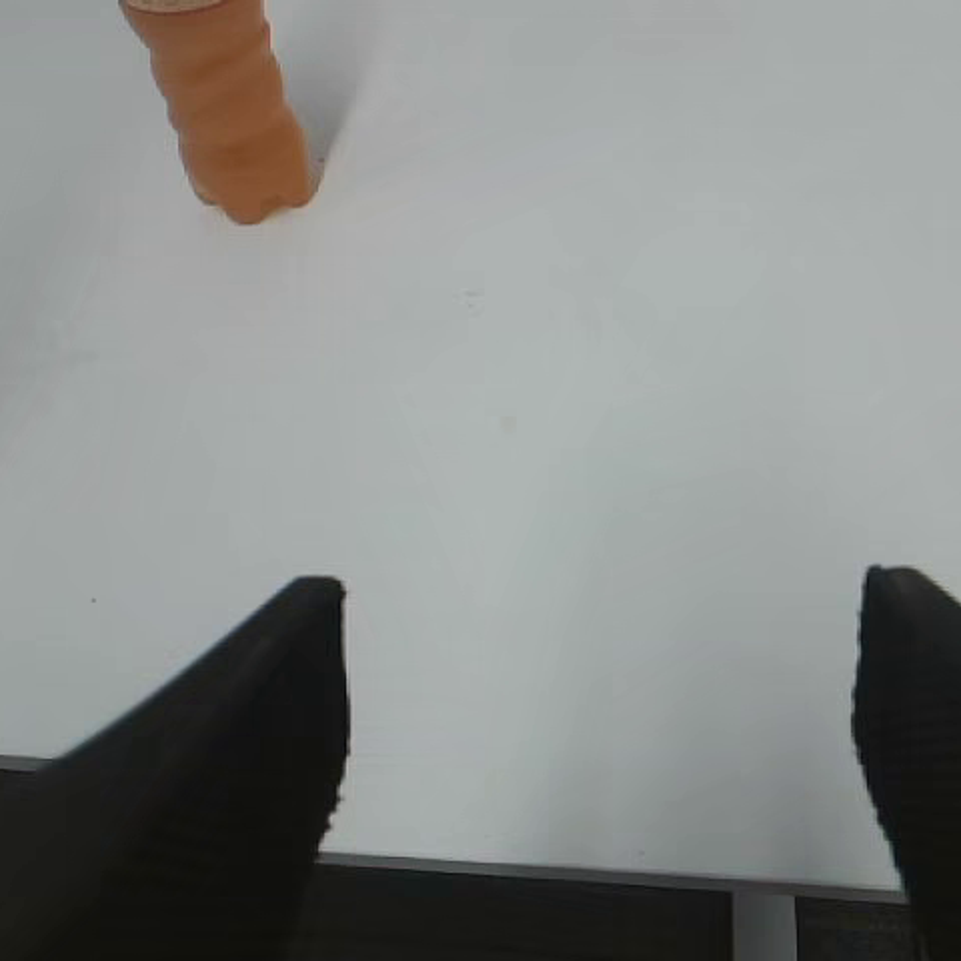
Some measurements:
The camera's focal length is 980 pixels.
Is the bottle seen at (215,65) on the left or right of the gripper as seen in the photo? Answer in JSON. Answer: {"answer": "left"}
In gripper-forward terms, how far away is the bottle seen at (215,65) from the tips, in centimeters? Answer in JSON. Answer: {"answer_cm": 36.5}
